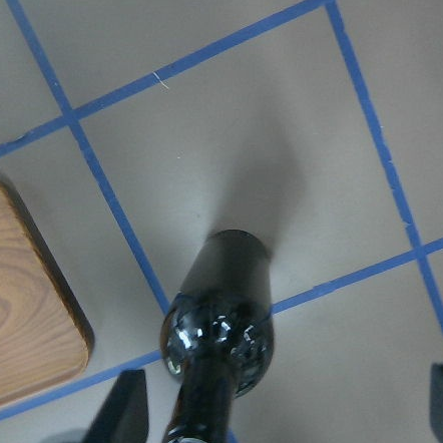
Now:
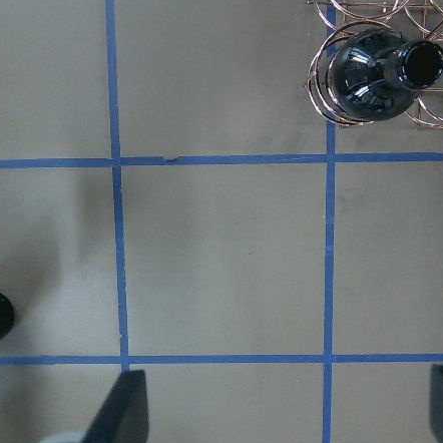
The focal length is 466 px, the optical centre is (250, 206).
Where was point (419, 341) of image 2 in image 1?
out of view
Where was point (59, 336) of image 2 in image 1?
[328, 254]
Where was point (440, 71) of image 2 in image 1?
out of view
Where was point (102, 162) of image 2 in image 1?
[309, 4]
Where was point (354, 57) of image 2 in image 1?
out of view
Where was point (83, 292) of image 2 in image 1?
[340, 187]
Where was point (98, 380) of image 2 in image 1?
[394, 289]
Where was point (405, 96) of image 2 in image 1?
out of view
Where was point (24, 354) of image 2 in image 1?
[292, 293]
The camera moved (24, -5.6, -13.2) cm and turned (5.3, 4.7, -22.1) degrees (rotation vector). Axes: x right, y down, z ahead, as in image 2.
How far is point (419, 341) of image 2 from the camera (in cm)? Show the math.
In image 1: out of view, so can't triangulate
Depth ≈ 55.7 cm
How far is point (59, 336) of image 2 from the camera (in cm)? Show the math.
In image 1: (328, 254)
Lens distortion: small
With the camera's turn undone = (328, 254) rotated by (-5.3, -4.7, 22.1) degrees = (259, 315)
Shift in x = 259 - 59 = 200 px
Pixels from centre = 259 - 250 = 9 px
Depth = (focal length · move right - pixels from centre · move ahead) / shift = (466 · 24 - 9 · (-13.2)) / 200 = (11184 - (-118.8)) / 200 = 11302.8 / 200 = 56.5 cm
